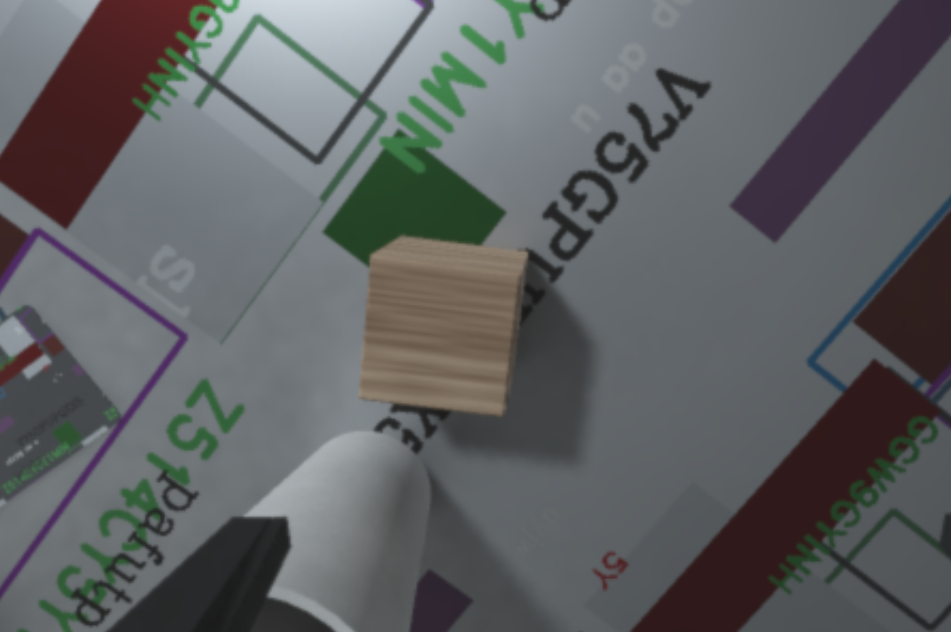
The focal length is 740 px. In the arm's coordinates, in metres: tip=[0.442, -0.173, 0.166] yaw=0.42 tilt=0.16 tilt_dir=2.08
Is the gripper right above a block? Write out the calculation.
Block: pixel (443, 325)
Where the gripper would land: (585, 309)
Offset right in the image: about -0.045 m
Offset up in the image: about 0.006 m, ignoring height (the point only appears below the landing spot because of the viewpoint)
Image right, in the arm's axes = (cos(yaw), sin(yaw)) = (cos(0.42), sin(0.42)) = (0.913, 0.408)
Image up, in the arm's axes = (-sin(yaw), cos(yaw)) = (-0.408, 0.913)
Move = offset right * image right + offset up * image up = -0.045 * (0.913, 0.408) + 0.006 * (-0.408, 0.913) = (-0.044, -0.013) m
Target = tip + move = (0.442, -0.173) + (-0.044, -0.013) = (0.398, -0.186) m
Length of the move = sqrt((-0.044)^2 + (-0.013)^2) = 0.046 m
Lined up (within 0.02 m)? 0.046 >= 0.02, so no
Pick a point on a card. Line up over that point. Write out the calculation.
Card: pixel (18, 413)
Where the gripper would land: (585, 309)
Offset right in the image: about -0.210 m
Offset up in the image: about -0.040 m
Image right, in the arm's axes = (cos(yaw), sin(yaw)) = (cos(0.42), sin(0.42)) = (0.913, 0.408)
Image up, in the arm's axes = (-sin(yaw), cos(yaw)) = (-0.408, 0.913)
Move = offset right * image right + offset up * image up = -0.210 * (0.913, 0.408) + (-0.040) * (-0.408, 0.913) = (-0.175, -0.122) m
Target = tip + move = (0.442, -0.173) + (-0.175, -0.122) = (0.267, -0.295) m
Length of the move = sqrt((-0.175)^2 + (-0.122)^2) = 0.213 m
Lined up to begin with (within 0.02 m)? 0.213 >= 0.02, so no
